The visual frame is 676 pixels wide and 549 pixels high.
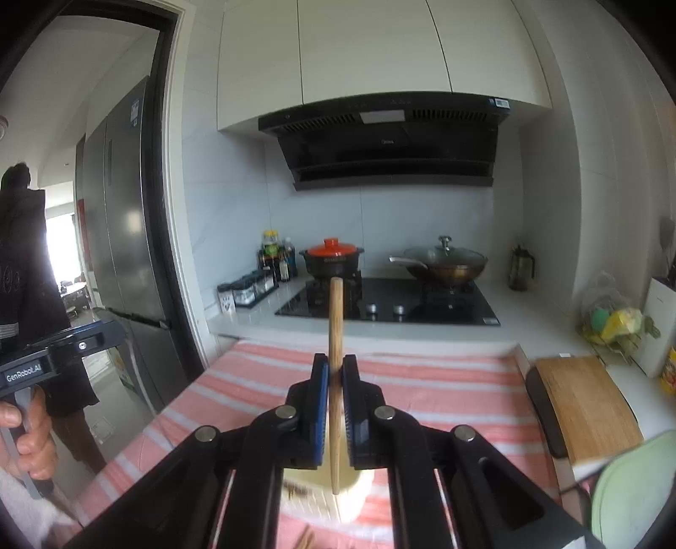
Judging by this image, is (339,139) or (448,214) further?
(448,214)

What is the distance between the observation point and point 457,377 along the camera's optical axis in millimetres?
572

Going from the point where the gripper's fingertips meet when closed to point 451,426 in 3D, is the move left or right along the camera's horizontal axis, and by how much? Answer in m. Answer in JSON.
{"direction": "right", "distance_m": 0.238}

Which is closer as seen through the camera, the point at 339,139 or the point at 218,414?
the point at 218,414

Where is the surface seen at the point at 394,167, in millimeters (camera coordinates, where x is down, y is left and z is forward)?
(-511, -253, 963)

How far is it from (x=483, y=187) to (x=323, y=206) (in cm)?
76.4

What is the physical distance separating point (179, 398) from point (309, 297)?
0.594 meters

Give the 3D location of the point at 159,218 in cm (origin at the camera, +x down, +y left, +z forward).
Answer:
(-24.8, 59.2, 71.5)

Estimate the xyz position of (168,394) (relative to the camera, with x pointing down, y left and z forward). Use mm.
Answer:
(558, 896, 1122)

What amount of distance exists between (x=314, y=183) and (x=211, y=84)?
66.9 cm

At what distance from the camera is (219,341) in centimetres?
91.7

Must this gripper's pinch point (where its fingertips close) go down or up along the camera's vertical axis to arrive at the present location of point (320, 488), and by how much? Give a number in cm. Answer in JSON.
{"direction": "down", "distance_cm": 19.8}

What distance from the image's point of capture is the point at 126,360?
124.0 centimetres

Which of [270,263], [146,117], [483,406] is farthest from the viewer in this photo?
[270,263]

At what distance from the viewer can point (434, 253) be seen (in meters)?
0.837

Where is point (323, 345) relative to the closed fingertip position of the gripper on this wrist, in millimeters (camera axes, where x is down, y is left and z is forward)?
(120, 32, 622)

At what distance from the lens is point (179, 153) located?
0.667 m

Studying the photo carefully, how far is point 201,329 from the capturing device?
2.815 feet

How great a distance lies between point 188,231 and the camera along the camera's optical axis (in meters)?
0.769

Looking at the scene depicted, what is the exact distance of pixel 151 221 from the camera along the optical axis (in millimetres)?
736

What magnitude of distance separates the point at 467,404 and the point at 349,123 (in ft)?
3.209

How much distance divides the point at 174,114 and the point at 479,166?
115.1 centimetres

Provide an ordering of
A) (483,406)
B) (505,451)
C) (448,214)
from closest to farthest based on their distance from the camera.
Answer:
1. (505,451)
2. (483,406)
3. (448,214)

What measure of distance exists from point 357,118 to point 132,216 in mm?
955

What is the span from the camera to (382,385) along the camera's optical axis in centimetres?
59.2

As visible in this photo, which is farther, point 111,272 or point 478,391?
point 111,272

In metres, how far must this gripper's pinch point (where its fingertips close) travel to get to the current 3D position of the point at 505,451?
0.466
